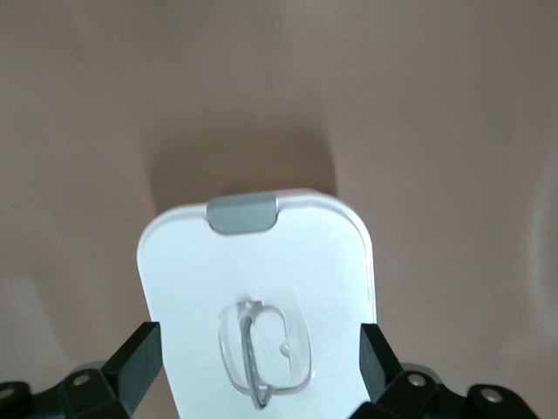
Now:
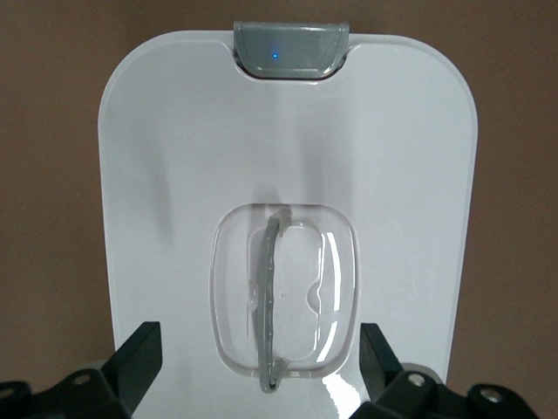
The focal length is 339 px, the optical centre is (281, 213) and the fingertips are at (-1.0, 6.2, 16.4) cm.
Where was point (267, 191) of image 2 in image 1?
[243, 294]
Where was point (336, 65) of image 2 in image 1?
[272, 222]
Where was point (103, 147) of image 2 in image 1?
[143, 281]
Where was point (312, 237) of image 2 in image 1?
[277, 317]
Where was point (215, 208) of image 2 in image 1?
[214, 307]
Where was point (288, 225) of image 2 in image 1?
[259, 311]
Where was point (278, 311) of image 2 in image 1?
[263, 358]
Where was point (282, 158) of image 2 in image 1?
[249, 276]
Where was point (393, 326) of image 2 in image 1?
[338, 362]
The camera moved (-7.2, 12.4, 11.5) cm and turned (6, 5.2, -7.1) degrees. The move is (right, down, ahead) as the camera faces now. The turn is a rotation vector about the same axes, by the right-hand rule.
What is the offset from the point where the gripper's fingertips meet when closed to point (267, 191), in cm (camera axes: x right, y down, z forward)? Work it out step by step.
In image 1: (243, 294)
Lens distortion: small
Corrected for the turn = (243, 294) rotated by (-6, -5.2, 7.1) degrees = (197, 327)
Disparity in y = 327 - 191 = 136 px
Pixels from centre = 327 - 213 = 114 px
Depth = (focal length × move down - pixels from centre × move ahead) / disparity = (339 × 12.4 - 114 × 11.5) / 136 = (4203.6 - 1311) / 136 = 2892.6 / 136 = 21.3 cm
Right of the camera = (x - centre x) × depth / focal length = (267 - 281) × 21.3 / 339 = -0.9 cm
Down from the camera = (y - centre y) × depth / focal length = (191 - 213) × 21.3 / 339 = -1.4 cm
Offset = (right, down, depth) - fingertips = (-0.9, -1.4, 21.3) - (-1.0, 6.2, 16.4) = (0.1, -7.6, 4.9) cm
Would closing now pinch that exact spot? no
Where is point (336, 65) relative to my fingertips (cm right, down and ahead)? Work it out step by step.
In image 1: (272, 222)
Lens distortion: small
Corrected for the turn = (272, 222) rotated by (-6, -5.2, 7.1) degrees = (238, 255)
Disparity in y = 255 - 65 = 190 px
Pixels from centre = 255 - 213 = 42 px
Depth = (focal length × move down - pixels from centre × move ahead) / disparity = (339 × 12.4 - 42 × 11.5) / 190 = (4203.6 - 483) / 190 = 3720.6 / 190 = 19.6 cm
Right of the camera = (x - centre x) × depth / focal length = (336 - 281) × 19.6 / 339 = 3.2 cm
Down from the camera = (y - centre y) × depth / focal length = (65 - 213) × 19.6 / 339 = -8.6 cm
Offset = (right, down, depth) - fingertips = (3.2, -8.6, 19.6) - (-1.0, 6.2, 16.4) = (4.2, -14.8, 3.2) cm
Would closing now pinch that exact spot? no
